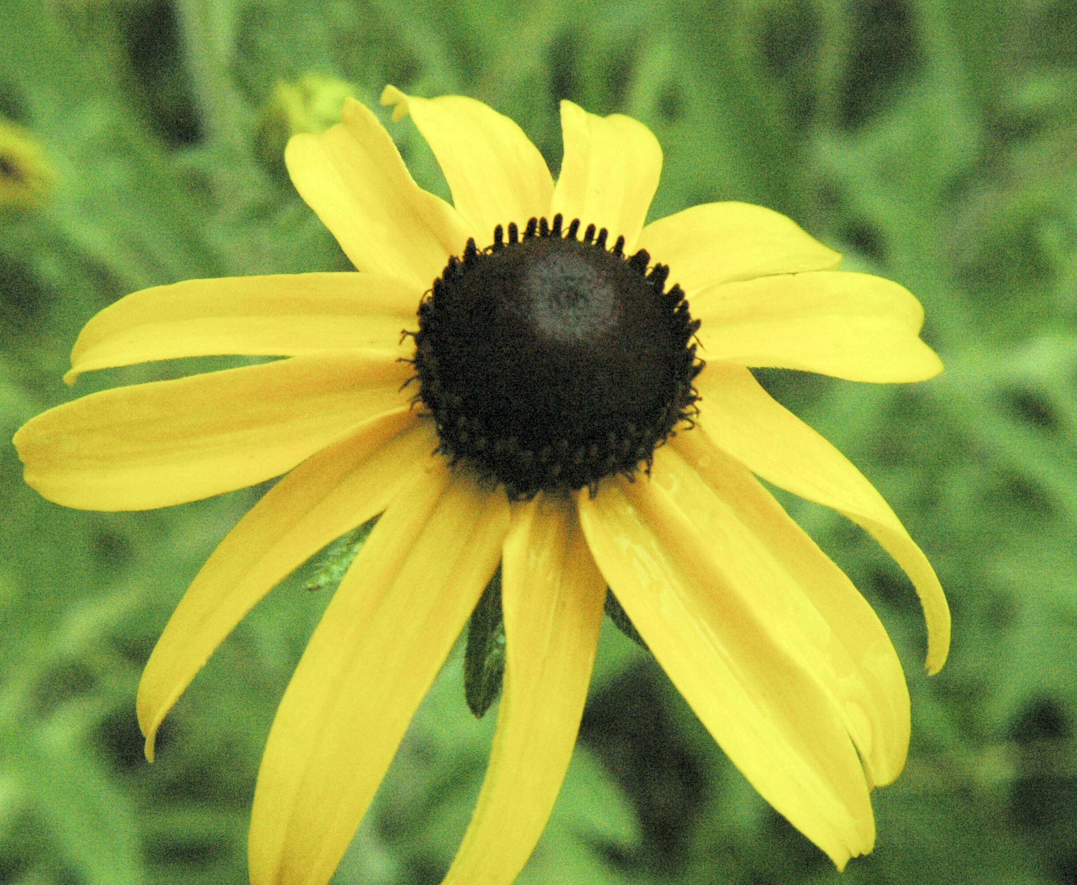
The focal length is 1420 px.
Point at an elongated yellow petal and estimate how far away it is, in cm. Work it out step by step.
Location: (201, 429)
Endpoints: (24, 474), (405, 380)
Size in pixels = √((405 - 24)² + (474 - 380)²) = 392 px
Actual size ≈ 2.3 cm
Depth = focal length × actual size / size in pixels = 1420 × 2.3 / 392 = 8.3 cm
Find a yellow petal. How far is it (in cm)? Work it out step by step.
Location: (731, 665)
Endpoints: (602, 485), (867, 849)
Size in pixels = √((867 - 602)² + (849 - 485)²) = 450 px
Actual size ≈ 2.7 cm
Depth = focal length × actual size / size in pixels = 1420 × 2.7 / 450 = 8.5 cm
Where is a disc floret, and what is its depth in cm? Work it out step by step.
Location: (555, 358)
Endpoints: (417, 349), (701, 368)
Size in pixels = √((701 - 417)² + (368 - 349)²) = 285 px
Actual size ≈ 1.8 cm
Depth = focal length × actual size / size in pixels = 1420 × 1.8 / 285 = 9.0 cm
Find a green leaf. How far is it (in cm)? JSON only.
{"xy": [485, 650], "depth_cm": 8.6}
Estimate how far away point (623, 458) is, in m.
0.089
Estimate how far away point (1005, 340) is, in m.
0.164
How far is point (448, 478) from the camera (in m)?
0.089
